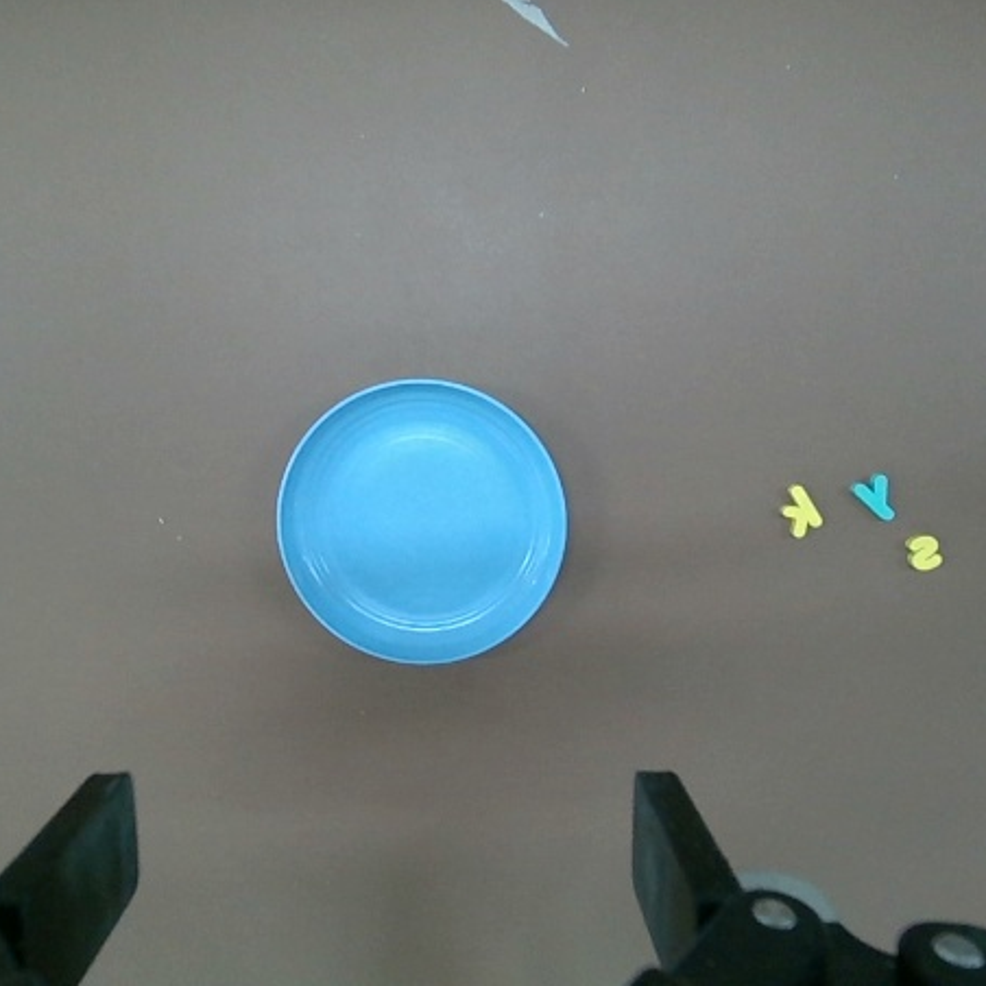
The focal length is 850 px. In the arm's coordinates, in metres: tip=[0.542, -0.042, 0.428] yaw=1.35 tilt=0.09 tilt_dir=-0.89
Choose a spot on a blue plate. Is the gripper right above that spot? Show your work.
Blue plate: pixel (422, 522)
Where the gripper would land: (459, 464)
Error right in the picture ≈ -0.027 m
Error up in the picture ≈ -0.041 m
Picture right, in the arm's axes = (cos(yaw), sin(yaw)) = (cos(1.35), sin(1.35)) = (0.219, 0.976)
Picture up, in the arm's axes = (-sin(yaw), cos(yaw)) = (-0.976, 0.219)
Move = error right × picture right + error up × picture up = -0.027 × (0.219, 0.976) + (-0.041) × (-0.976, 0.219) = (0.034, -0.035) m
Goal = tip + move = (0.542, -0.042) + (0.034, -0.035) = (0.576, -0.077) m
Length of the move = √(0.034² + (-0.035)²) = 0.049 m
Lined up (within 0.02 m)? 0.049 ≥ 0.02, so no
